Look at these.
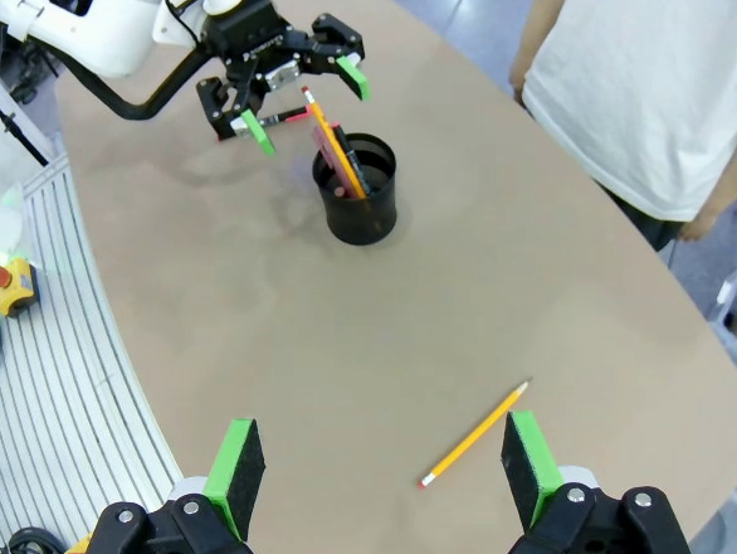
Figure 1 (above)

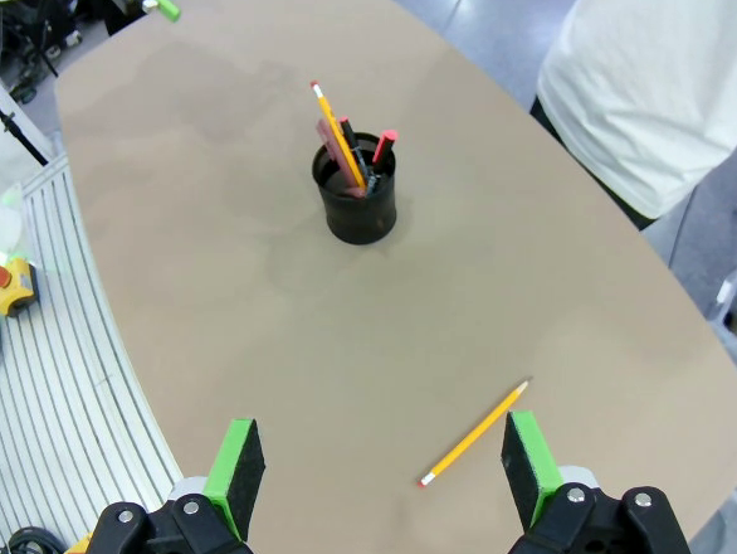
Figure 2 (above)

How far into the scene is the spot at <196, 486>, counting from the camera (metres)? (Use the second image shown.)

0.103m

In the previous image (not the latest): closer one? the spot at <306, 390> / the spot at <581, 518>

the spot at <581, 518>

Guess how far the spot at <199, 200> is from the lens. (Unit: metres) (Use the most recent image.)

0.558m

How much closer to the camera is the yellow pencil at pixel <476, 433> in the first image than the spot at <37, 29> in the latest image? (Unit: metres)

1.550m

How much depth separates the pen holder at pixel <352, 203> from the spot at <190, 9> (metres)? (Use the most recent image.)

0.301m

